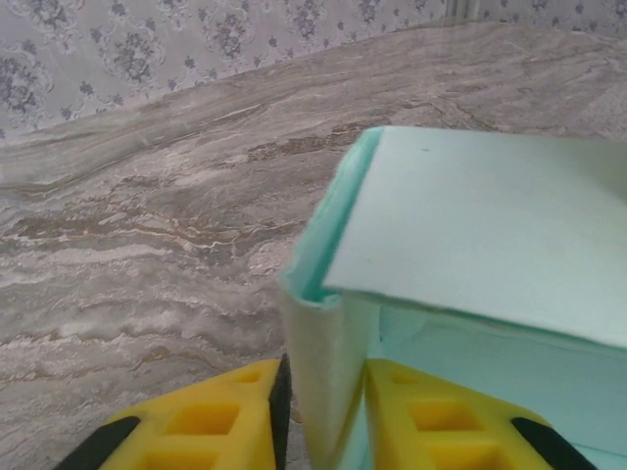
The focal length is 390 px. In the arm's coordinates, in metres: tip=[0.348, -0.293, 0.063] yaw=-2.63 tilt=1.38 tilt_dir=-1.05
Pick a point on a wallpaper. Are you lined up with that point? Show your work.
Wallpaper: pixel (79, 58)
Going straight down, the gripper lands at: (333, 461)
Gap right in the image ≈ -0.243 m
Gap up in the image ≈ 0.359 m
Image right, in the arm's axes = (cos(yaw), sin(yaw)) = (cos(-2.63), sin(-2.63)) = (-0.872, -0.490)
Image up, in the arm's axes = (-sin(yaw), cos(yaw)) = (0.490, -0.872)
Move = gap right · image right + gap up · image up = -0.243 · (-0.872, -0.490) + 0.359 · (0.490, -0.872) = (0.388, -0.194) m
Target = tip + move = (0.348, -0.293) + (0.388, -0.194) = (0.736, -0.487) m
Distance to move = √(0.388² + (-0.194)²) = 0.434 m
Lined up (within 0.02 m)? 0.434 ≥ 0.02, so no
